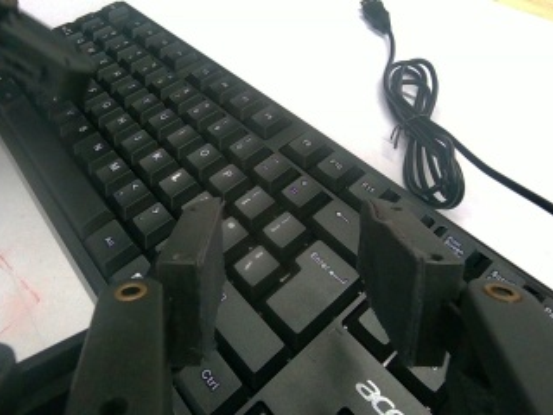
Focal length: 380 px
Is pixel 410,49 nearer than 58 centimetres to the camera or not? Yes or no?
Yes
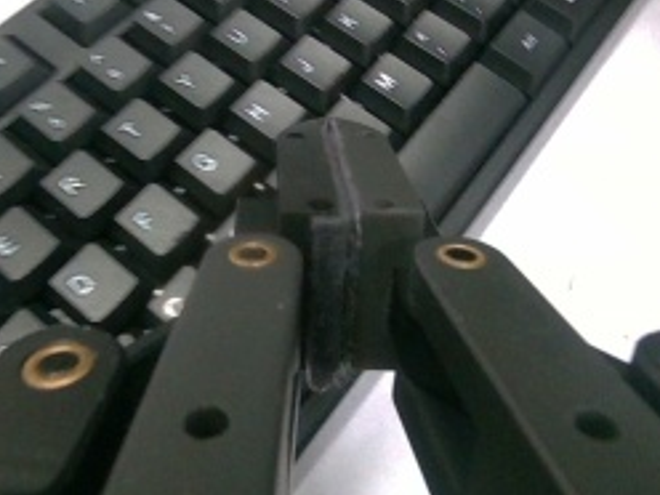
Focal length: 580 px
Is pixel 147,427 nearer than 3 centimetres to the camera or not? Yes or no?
No
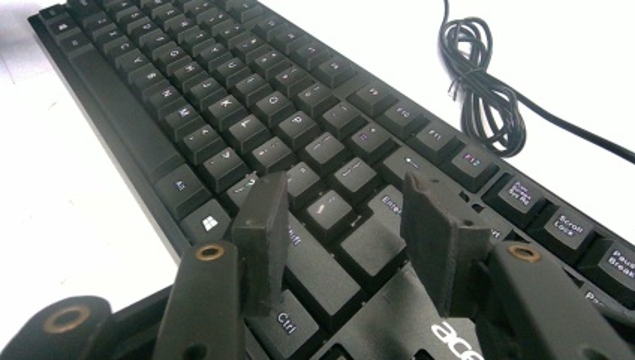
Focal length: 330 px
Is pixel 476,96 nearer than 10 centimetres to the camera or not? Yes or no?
No
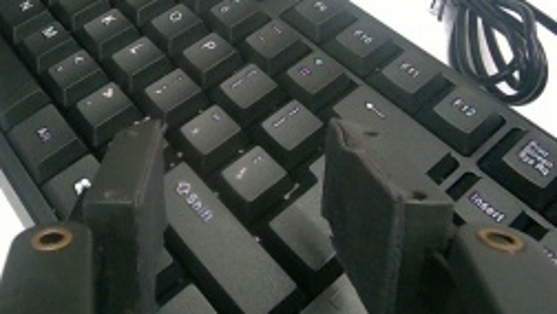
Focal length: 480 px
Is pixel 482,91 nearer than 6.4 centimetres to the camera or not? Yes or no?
No
